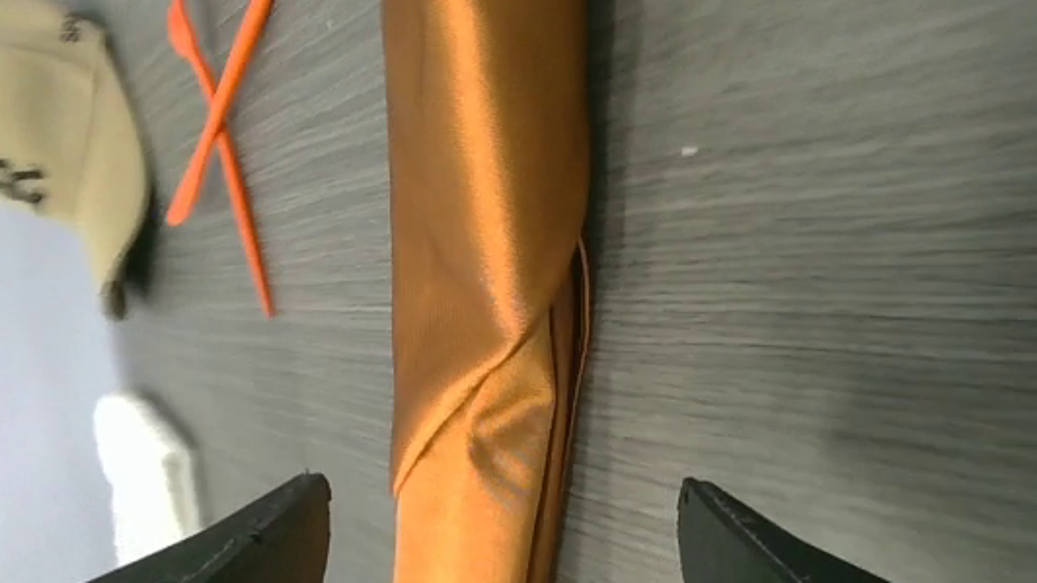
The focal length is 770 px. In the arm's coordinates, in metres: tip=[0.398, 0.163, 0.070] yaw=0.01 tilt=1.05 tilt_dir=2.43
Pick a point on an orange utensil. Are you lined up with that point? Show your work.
Orange utensil: pixel (184, 39)
Spot straight below the gripper: (688, 444)
Error right in the image ≈ -0.298 m
Error up in the image ≈ 0.130 m
Image right, in the arm's axes = (cos(yaw), sin(yaw)) = (cos(0.01), sin(0.01)) = (1.000, 0.010)
Image up, in the arm's axes = (-sin(yaw), cos(yaw)) = (-0.010, 1.000)
Move = error right × image right + error up × image up = -0.298 × (1.000, 0.010) + 0.130 × (-0.010, 1.000) = (-0.299, 0.127) m
Goal = tip + move = (0.398, 0.163) + (-0.299, 0.127) = (0.099, 0.290) m
Distance to move = √((-0.299)² + 0.127²) = 0.325 m
Lined up (within 0.02 m)? 0.325 ≥ 0.02, so no
